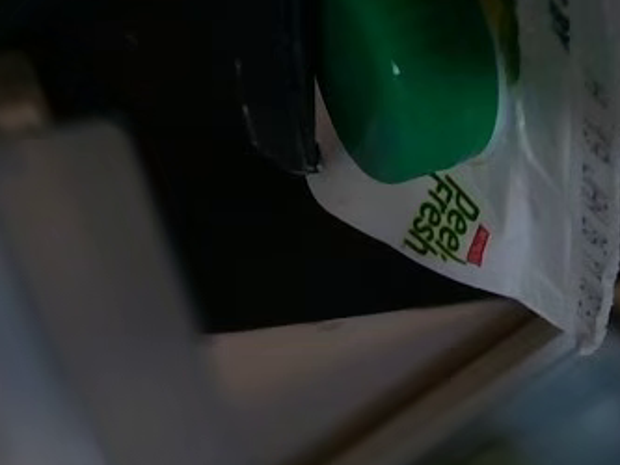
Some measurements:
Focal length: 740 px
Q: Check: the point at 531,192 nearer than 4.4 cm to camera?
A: nope
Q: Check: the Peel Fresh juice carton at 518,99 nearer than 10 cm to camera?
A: yep
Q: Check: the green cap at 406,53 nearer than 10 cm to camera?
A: yep
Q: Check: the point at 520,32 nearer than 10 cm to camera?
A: yep
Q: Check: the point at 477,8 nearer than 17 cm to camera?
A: yep
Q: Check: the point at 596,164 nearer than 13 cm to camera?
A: yep
